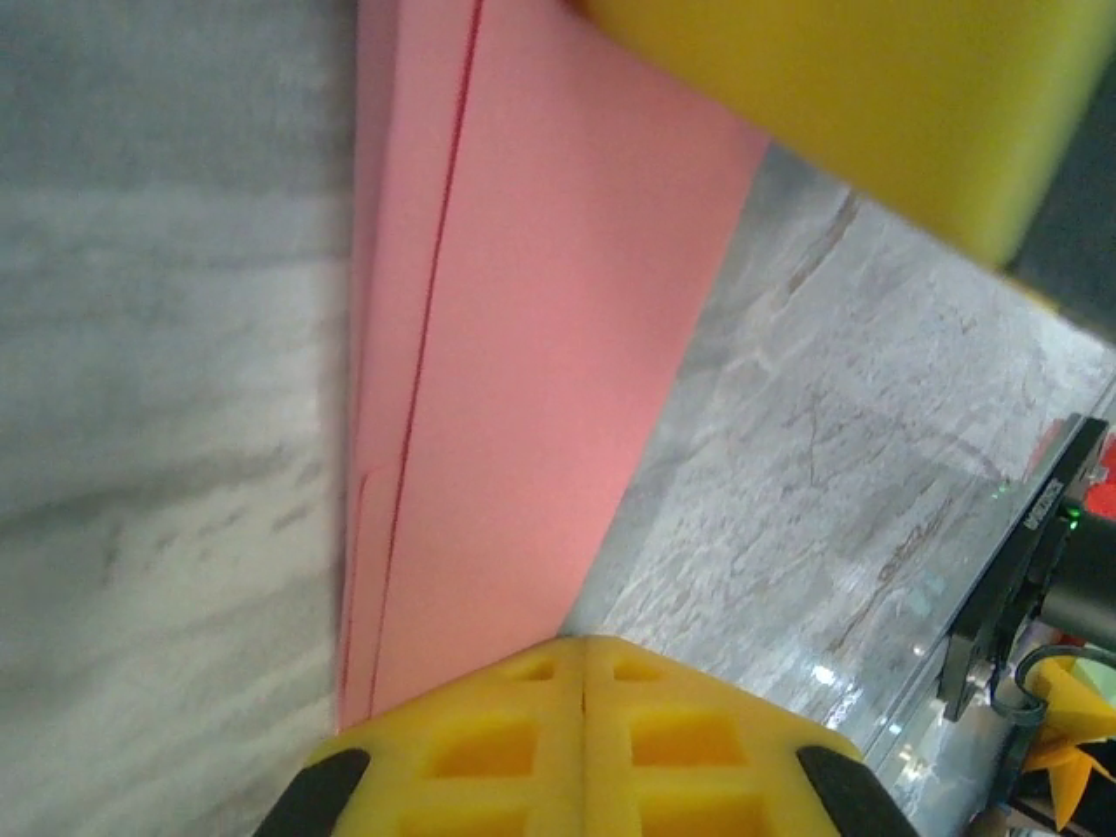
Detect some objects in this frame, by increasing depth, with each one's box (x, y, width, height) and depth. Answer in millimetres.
pink box: [340, 0, 426, 725]; 66 mm
black electronic device: [938, 415, 178, 305]; 326 mm
yellow star-shaped object: [1024, 659, 92, 171]; 637 mm

